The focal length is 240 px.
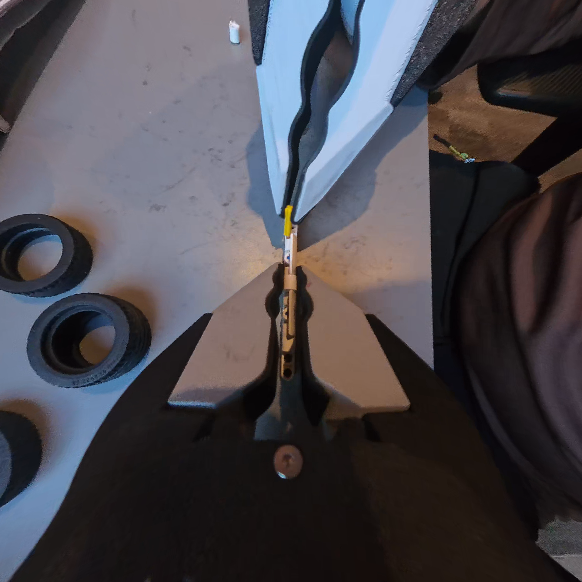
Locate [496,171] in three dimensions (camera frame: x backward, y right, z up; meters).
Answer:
(-0.287, 0.241, 0.140)

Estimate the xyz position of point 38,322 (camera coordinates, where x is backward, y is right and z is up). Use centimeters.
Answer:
(-11.0, -11.3, -1.4)

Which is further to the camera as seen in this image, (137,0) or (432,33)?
(137,0)

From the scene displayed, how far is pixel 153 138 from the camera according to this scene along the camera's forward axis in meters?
0.160

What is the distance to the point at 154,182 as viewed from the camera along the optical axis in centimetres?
15.4

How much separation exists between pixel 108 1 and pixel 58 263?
0.201 m

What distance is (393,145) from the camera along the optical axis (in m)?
0.188

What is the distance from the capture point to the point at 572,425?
0.178 m

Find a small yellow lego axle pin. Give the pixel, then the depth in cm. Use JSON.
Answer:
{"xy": [288, 220], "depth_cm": 13.4}

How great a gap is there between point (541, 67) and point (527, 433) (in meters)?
0.332

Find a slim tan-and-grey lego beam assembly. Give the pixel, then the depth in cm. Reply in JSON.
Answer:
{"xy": [289, 315], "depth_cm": 13.1}

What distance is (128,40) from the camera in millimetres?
171

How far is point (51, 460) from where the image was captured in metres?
0.118

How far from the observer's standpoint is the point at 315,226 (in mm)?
164

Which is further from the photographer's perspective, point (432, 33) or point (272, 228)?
point (272, 228)

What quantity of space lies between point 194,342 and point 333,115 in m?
0.109

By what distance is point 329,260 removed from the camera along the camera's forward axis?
0.161 m

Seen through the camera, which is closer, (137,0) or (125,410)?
(125,410)

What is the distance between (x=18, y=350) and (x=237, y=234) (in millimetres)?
129
